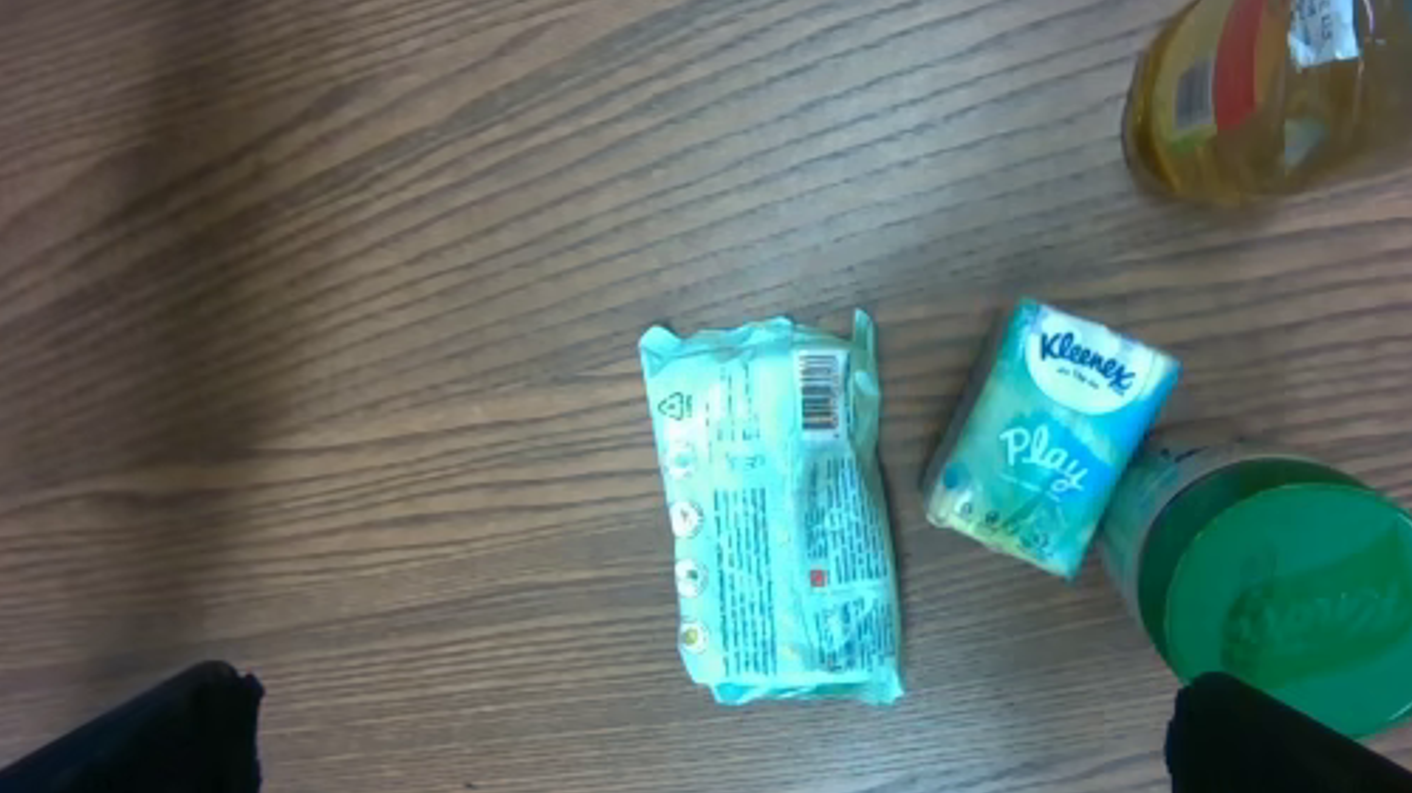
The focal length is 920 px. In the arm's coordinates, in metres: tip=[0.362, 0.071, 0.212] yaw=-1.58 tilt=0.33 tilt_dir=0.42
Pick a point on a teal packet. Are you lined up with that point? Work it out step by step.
Teal packet: pixel (763, 388)
Going straight down, the gripper lands at: (825, 413)
Error right in the image ≈ -0.020 m
Error up in the image ≈ 0.007 m
Image right, in the arm's axes = (cos(yaw), sin(yaw)) = (cos(-1.58), sin(-1.58)) = (-0.009, -1.000)
Image up, in the arm's axes = (-sin(yaw), cos(yaw)) = (1.000, -0.009)
Move = error right × image right + error up × image up = -0.020 × (-0.009, -1.000) + 0.007 × (1.000, -0.009) = (0.007, 0.020) m
New position = tip + move = (0.362, 0.071) + (0.007, 0.020) = (0.369, 0.091) m
Distance to move = √(0.007² + 0.020²) = 0.021 m
Lined up (within 0.02 m)? 0.021 ≥ 0.02, so no
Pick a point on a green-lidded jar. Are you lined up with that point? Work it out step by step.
Green-lidded jar: pixel (1286, 579)
Going straight down, the gripper lands at: (825, 413)
Error right in the image ≈ 0.111 m
Error up in the image ≈ -0.027 m
Image right, in the arm's axes = (cos(yaw), sin(yaw)) = (cos(-1.58), sin(-1.58)) = (-0.009, -1.000)
Image up, in the arm's axes = (-sin(yaw), cos(yaw)) = (1.000, -0.009)
Move = error right × image right + error up × image up = 0.111 × (-0.009, -1.000) + (-0.027) × (1.000, -0.009) = (-0.028, -0.111) m
New position = tip + move = (0.362, 0.071) + (-0.028, -0.111) = (0.334, -0.040) m
Distance to move = √((-0.028)² + (-0.111)²) = 0.114 m
Lined up (within 0.02 m)? 0.114 ≥ 0.02, so no
